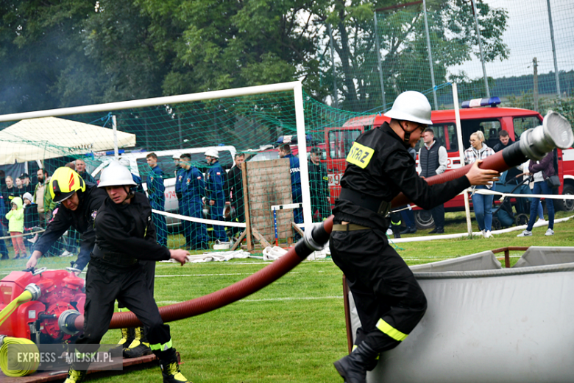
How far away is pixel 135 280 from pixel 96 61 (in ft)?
83.6

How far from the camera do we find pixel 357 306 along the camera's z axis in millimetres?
3760

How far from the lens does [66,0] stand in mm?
29141

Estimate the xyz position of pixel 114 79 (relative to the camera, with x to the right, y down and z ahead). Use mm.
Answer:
(-8069, -5213, 27391)

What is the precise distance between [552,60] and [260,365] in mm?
11856

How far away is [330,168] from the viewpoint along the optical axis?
1284 centimetres

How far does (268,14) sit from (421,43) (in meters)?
9.10

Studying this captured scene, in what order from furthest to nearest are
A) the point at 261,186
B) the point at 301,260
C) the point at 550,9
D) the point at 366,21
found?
the point at 366,21 > the point at 550,9 > the point at 261,186 > the point at 301,260

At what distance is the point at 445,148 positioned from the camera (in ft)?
42.0

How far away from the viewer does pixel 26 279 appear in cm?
498

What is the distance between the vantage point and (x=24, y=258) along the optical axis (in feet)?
44.7

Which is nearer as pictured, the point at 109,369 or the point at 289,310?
the point at 109,369

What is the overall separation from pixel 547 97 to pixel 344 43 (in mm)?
7708

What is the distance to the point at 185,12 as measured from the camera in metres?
24.5

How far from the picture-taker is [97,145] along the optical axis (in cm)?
1477

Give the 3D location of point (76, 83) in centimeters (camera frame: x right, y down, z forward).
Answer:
(-1005, -516, 2802)

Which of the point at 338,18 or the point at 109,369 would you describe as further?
the point at 338,18

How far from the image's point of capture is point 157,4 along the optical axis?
25.1 metres

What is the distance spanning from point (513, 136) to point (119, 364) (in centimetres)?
1082

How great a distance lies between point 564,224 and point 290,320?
815 cm

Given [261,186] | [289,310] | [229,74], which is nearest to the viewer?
[289,310]

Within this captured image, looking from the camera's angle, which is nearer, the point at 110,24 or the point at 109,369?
the point at 109,369

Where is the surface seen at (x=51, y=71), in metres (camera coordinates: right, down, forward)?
(-12.09, -6.17, 30.02)
